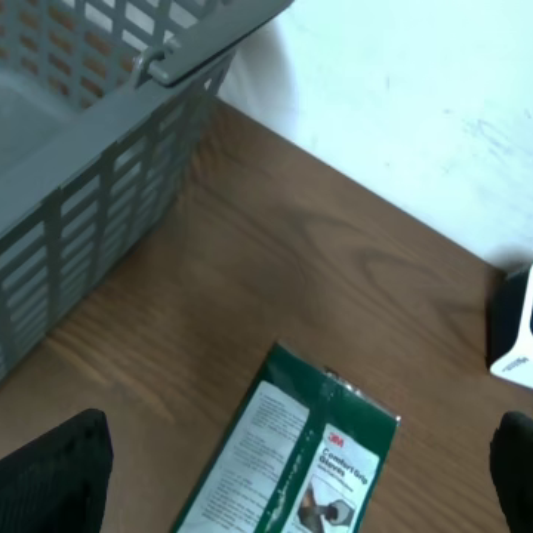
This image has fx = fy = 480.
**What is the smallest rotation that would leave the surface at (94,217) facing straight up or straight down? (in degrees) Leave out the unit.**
86

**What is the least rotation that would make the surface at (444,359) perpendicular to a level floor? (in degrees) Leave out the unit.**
90

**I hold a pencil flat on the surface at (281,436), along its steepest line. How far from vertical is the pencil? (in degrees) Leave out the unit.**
83

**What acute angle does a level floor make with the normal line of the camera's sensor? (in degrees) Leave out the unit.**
57

